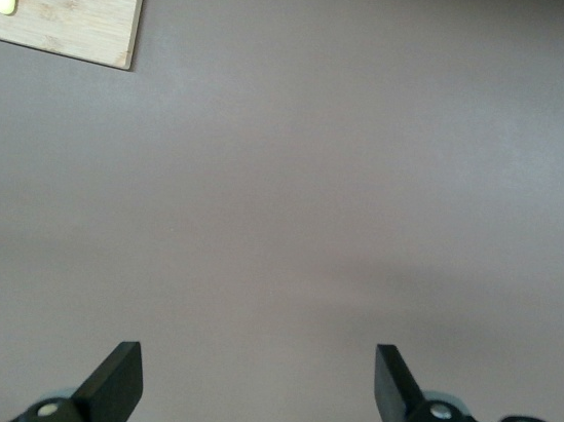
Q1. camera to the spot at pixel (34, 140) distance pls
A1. 55.7 cm, roughly.

